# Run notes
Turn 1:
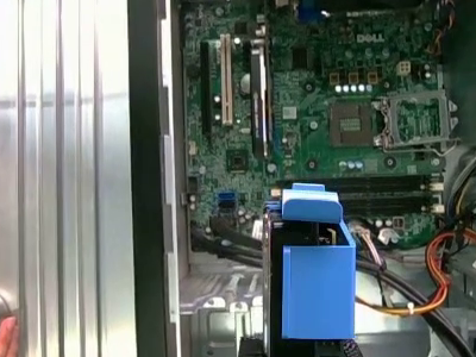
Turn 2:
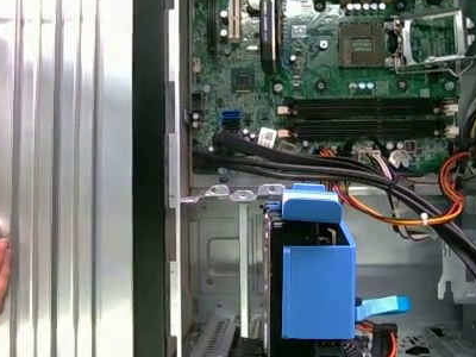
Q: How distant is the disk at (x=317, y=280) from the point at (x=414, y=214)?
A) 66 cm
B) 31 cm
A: B
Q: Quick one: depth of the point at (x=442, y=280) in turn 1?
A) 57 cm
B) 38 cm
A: B
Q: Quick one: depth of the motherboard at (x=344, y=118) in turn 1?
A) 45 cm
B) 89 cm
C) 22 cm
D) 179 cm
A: A
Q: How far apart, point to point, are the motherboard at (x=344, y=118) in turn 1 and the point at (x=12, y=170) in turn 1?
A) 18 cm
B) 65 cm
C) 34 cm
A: C
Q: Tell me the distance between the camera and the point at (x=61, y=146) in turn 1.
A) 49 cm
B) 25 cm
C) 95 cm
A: A
